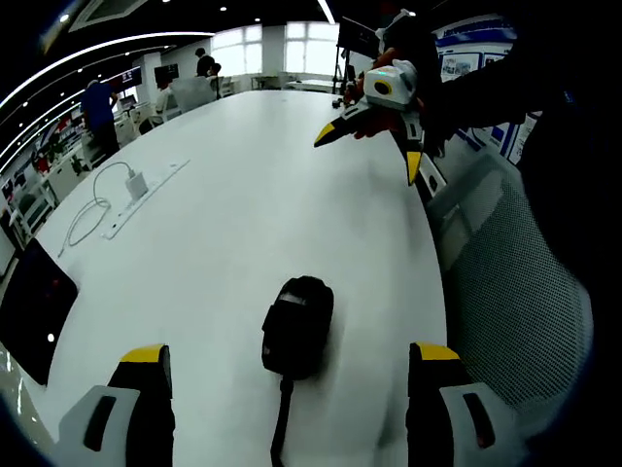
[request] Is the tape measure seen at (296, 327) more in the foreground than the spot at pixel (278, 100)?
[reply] Yes
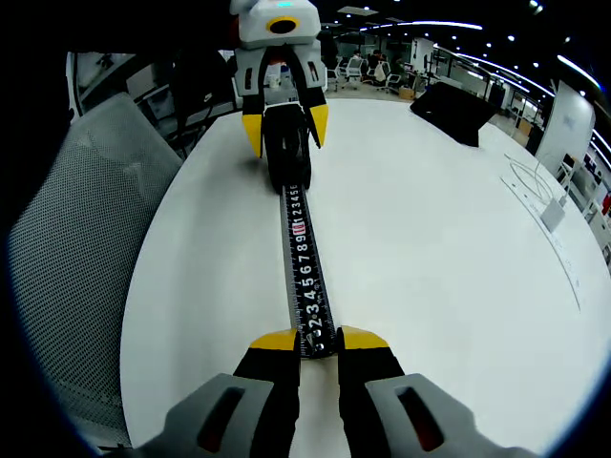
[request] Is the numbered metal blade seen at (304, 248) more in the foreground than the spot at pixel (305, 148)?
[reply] Yes
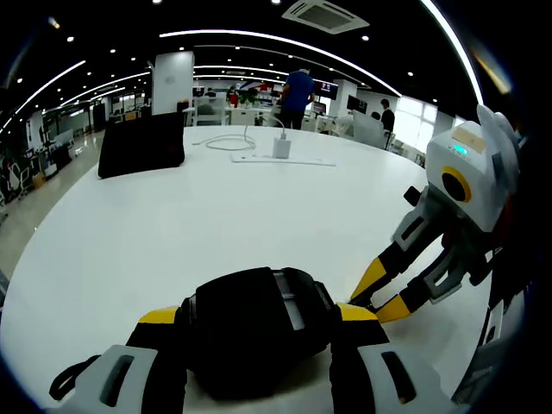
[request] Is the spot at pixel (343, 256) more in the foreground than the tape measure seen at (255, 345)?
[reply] No
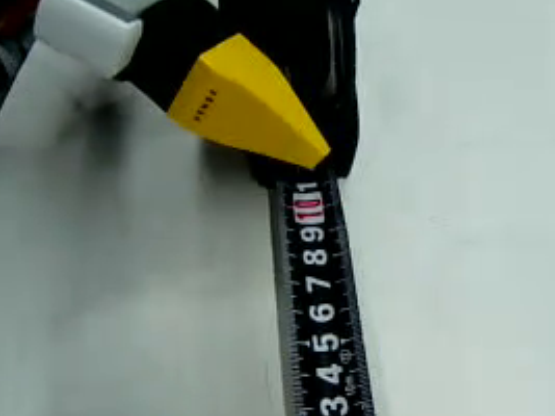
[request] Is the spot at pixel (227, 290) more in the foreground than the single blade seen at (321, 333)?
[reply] No
